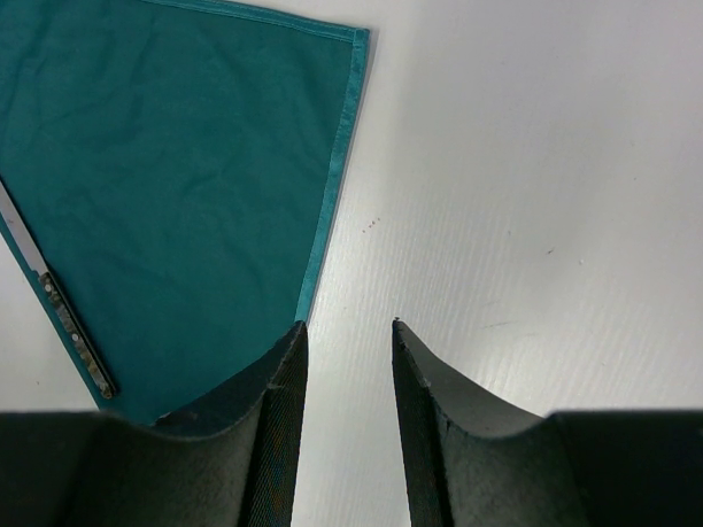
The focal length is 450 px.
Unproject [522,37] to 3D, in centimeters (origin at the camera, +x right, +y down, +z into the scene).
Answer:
(9.1, -12.1, 23.8)

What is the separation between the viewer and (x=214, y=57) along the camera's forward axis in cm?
29.1

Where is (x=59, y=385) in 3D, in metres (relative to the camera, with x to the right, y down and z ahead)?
(-0.259, 0.108, 0.394)

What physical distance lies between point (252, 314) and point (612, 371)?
0.232 m

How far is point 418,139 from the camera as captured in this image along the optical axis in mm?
264

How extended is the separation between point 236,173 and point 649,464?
0.298 meters

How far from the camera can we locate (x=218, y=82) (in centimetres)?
29.3

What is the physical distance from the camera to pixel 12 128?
354mm

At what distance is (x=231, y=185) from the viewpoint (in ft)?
1.002

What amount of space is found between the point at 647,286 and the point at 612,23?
0.138 m

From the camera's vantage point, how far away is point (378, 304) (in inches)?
11.46

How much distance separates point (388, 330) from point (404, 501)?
12.7 cm

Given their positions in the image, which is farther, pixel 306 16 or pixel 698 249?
pixel 306 16

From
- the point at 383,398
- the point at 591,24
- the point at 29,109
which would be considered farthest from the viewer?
the point at 29,109

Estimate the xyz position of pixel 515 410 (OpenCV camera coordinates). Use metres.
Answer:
(0.029, 0.026, 0.079)

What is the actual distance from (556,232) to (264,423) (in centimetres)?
22.4

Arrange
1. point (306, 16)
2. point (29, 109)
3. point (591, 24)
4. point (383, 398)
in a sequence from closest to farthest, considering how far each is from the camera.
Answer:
point (591, 24) < point (306, 16) < point (383, 398) < point (29, 109)

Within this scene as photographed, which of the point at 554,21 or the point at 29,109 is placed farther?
the point at 29,109

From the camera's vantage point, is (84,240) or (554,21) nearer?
(554,21)

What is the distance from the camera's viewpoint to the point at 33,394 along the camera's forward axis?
405mm

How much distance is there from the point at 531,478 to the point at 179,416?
0.057 metres

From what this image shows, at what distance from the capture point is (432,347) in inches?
11.24

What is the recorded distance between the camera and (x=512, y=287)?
264mm
